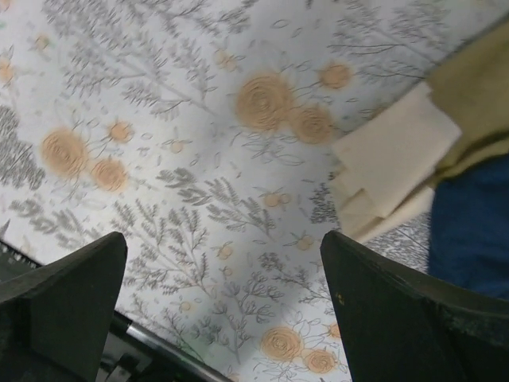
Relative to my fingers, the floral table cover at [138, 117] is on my left.
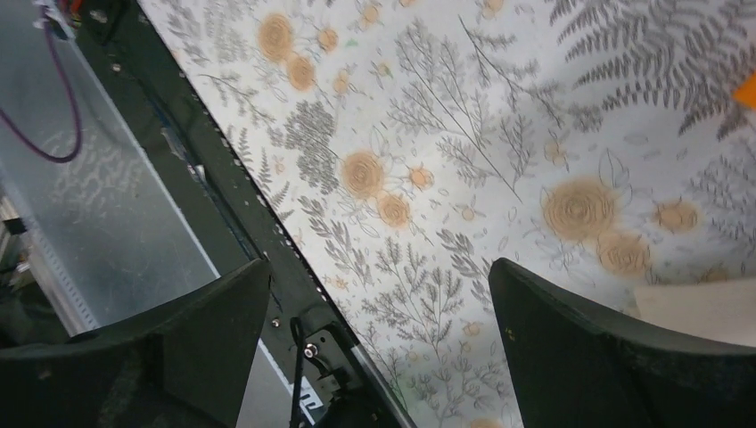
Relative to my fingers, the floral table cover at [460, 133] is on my right.
